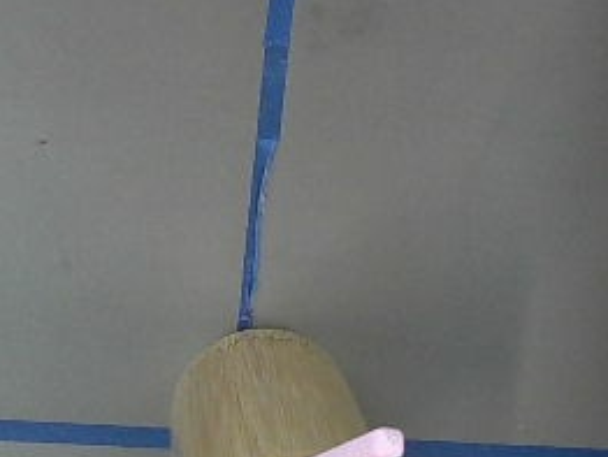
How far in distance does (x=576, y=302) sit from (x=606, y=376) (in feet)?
0.13

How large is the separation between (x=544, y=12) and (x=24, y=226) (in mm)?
232

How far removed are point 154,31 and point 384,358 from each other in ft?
0.57

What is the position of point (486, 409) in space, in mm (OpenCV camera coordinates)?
(82, 82, 490)

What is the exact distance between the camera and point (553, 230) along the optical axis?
1.554ft

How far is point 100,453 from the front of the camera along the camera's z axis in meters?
0.47

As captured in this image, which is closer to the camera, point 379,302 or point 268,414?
point 268,414

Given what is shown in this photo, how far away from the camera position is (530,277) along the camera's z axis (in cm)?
47.8

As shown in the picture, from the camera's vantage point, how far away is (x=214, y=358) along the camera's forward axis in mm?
450

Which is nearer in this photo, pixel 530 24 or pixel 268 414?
pixel 268 414

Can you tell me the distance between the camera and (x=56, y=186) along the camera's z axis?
0.44m

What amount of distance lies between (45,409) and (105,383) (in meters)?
0.03

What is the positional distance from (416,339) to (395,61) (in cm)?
12.3

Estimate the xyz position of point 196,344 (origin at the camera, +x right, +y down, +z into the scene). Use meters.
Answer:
(-0.047, 0.051, 0.467)

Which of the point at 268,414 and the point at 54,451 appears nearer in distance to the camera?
the point at 268,414

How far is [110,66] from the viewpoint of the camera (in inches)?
17.13

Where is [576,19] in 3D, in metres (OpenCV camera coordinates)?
(0.112, -0.086, 0.453)

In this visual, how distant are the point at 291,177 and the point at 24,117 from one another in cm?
11.2

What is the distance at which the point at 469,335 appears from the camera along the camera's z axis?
48.1 centimetres

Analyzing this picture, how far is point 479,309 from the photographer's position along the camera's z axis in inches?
18.84

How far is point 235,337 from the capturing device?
46.3 centimetres
